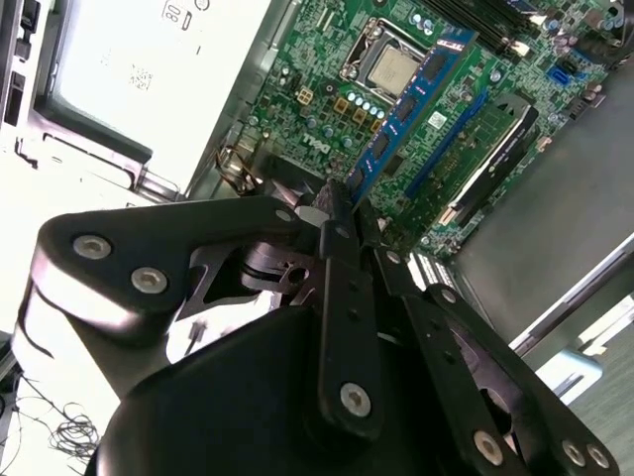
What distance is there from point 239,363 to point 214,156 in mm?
226

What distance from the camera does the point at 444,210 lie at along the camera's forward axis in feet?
0.99

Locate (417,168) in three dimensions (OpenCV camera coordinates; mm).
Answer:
(93, -61, 359)

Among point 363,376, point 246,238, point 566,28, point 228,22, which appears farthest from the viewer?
point 566,28

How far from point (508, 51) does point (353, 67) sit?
11.8 centimetres

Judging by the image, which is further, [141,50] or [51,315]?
[141,50]

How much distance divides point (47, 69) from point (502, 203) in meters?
0.36

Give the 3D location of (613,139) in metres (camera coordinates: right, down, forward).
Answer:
(0.223, -0.071, 0.291)

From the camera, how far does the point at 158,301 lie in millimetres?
71

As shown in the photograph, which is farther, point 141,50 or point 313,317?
point 141,50

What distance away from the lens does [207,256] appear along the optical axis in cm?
9.4

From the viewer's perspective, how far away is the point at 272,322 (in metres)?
0.08

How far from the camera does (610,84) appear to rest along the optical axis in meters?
0.31

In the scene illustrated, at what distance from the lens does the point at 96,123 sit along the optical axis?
0.649 ft

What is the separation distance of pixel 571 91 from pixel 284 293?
1.092ft

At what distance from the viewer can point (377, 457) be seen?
6.6 cm

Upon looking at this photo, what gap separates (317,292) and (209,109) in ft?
0.45

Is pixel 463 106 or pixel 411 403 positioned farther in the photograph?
pixel 463 106

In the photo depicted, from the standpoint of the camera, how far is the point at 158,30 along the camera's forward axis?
0.580 ft

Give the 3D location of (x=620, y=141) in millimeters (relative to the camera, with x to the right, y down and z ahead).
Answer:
(224, -69, 285)

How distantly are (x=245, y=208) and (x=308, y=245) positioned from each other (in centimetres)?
2.3

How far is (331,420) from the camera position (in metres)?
0.06

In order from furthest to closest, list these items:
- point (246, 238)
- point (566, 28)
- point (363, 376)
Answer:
point (566, 28)
point (246, 238)
point (363, 376)
